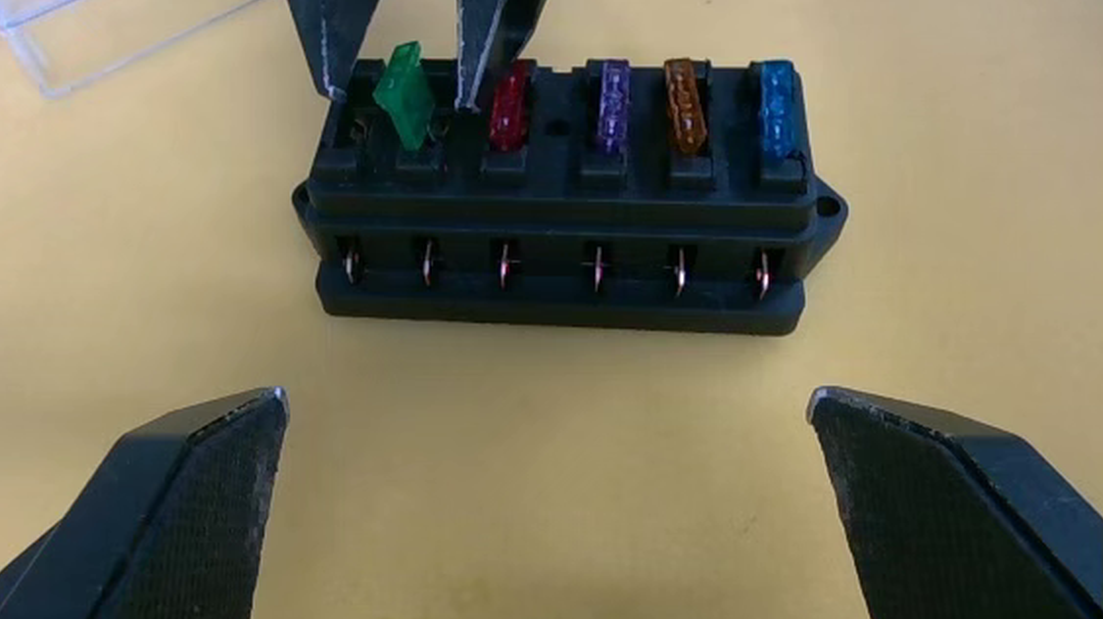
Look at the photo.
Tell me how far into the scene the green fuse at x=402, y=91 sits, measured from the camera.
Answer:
about 13.5 cm
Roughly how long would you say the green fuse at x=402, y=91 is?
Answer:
about 1.8 cm
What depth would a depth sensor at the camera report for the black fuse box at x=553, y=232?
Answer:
about 14.0 cm
